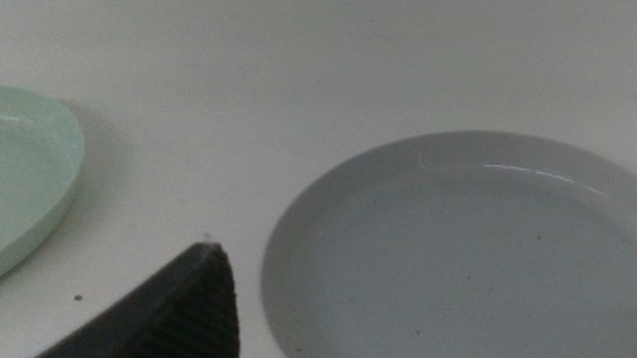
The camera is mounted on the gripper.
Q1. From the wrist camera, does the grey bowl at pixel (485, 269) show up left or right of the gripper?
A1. Right.

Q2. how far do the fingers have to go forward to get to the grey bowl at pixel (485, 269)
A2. 20.5 cm.

